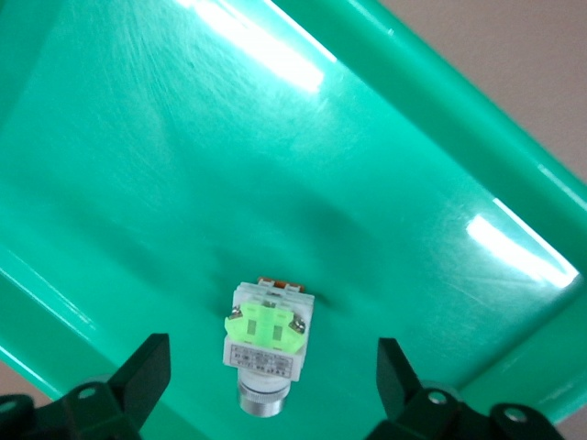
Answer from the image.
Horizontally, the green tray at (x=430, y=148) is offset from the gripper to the right.
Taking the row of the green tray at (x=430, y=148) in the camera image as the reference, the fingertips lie below it.
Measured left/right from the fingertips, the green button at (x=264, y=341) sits 0.4 cm to the left.
